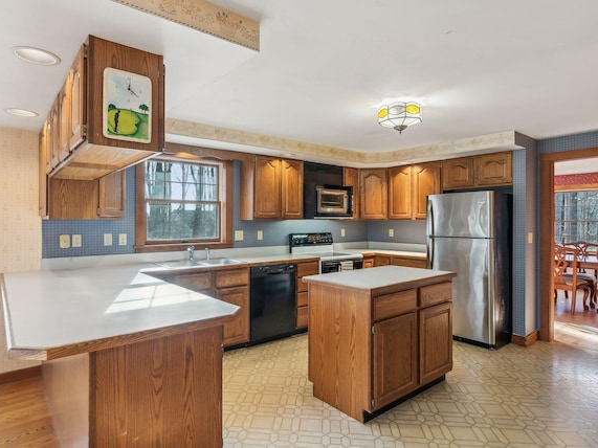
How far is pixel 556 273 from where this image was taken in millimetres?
5404

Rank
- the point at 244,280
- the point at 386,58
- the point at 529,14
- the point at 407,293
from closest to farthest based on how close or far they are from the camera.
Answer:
the point at 529,14 < the point at 386,58 < the point at 407,293 < the point at 244,280

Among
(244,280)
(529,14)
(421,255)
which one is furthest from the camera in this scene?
(421,255)

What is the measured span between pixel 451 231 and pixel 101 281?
3.51 m

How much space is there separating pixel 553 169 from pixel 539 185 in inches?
8.9

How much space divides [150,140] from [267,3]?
0.81m

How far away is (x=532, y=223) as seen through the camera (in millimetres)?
4059

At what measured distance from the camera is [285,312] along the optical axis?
403 centimetres

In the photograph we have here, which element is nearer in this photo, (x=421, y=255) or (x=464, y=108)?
(x=464, y=108)

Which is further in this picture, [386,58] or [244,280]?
[244,280]

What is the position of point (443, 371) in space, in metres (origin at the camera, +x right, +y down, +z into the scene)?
(1.16, 1.18, 2.87)

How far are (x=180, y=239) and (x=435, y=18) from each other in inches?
126

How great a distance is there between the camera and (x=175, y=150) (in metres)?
3.66

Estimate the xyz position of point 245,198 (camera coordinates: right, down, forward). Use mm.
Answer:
(-641, -308, 4286)

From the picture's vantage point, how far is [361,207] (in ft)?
17.5

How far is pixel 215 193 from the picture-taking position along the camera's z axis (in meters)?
4.27

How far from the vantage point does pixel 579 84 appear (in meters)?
2.50

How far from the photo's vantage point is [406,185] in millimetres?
5019

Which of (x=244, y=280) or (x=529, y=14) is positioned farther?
(x=244, y=280)

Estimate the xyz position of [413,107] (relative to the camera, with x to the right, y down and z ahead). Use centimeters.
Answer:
(91, -93, 284)

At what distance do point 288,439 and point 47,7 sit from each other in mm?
2467

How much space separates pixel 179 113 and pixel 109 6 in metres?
1.94

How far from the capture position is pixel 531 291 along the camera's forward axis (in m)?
4.05
